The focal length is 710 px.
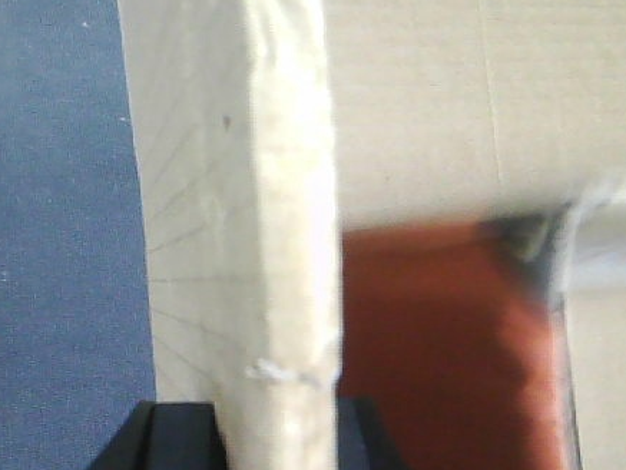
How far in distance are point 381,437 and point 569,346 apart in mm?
242

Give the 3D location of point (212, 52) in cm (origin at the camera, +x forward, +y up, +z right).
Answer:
(9.8, 2.5, -1.4)

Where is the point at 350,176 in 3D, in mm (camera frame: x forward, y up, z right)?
(287, 23, 15)

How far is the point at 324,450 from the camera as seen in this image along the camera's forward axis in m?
0.081

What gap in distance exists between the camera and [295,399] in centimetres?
8.1

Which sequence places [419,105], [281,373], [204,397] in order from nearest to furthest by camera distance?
[281,373]
[204,397]
[419,105]

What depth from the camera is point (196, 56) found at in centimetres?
10.8

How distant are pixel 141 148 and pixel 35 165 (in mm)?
340

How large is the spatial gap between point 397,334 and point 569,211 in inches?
2.00

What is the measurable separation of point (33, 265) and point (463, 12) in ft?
1.152

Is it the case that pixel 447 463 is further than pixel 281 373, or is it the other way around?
pixel 447 463

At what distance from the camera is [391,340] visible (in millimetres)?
171

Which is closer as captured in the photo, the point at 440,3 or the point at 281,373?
the point at 281,373

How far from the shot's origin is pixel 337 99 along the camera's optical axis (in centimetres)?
28.9

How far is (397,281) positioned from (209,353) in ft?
0.209

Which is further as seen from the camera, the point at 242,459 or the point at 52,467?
the point at 52,467

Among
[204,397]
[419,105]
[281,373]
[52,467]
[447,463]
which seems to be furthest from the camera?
[52,467]

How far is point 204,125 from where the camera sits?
105 mm

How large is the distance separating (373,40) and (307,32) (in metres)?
0.221

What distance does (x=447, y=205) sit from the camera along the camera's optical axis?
0.954 ft

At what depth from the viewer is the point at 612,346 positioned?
0.321m

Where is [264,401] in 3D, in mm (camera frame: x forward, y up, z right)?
(83, -20, -6)

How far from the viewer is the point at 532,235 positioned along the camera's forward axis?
0.409ft
